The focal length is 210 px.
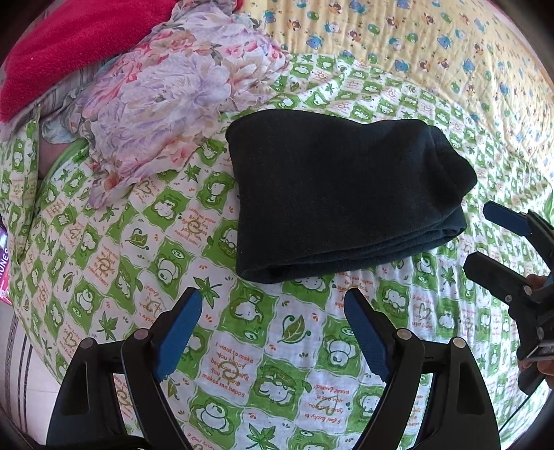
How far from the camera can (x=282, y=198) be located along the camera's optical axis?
0.468ft

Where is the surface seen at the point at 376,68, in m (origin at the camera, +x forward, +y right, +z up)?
(0.329, 0.232, 0.367)

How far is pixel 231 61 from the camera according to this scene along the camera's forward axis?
265 millimetres

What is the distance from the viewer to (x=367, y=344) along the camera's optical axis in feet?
0.253

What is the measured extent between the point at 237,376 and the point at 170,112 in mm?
305

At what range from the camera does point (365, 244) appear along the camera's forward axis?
136 millimetres

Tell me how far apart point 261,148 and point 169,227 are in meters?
0.115

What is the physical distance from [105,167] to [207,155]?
0.147 m

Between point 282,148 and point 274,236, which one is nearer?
point 274,236

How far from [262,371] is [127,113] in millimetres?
318

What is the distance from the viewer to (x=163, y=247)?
18.1 centimetres

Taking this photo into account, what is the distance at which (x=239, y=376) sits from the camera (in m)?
0.130

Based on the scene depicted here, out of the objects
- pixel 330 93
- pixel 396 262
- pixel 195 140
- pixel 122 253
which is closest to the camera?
pixel 122 253

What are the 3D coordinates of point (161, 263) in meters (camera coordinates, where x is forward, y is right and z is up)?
(0.174, -0.100, -0.028)

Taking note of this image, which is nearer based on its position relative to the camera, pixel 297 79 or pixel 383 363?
pixel 383 363

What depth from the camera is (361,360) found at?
0.449ft

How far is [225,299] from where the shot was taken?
0.162m

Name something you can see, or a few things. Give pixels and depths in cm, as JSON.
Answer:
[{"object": "pants", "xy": [343, 194], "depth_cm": 14.6}]
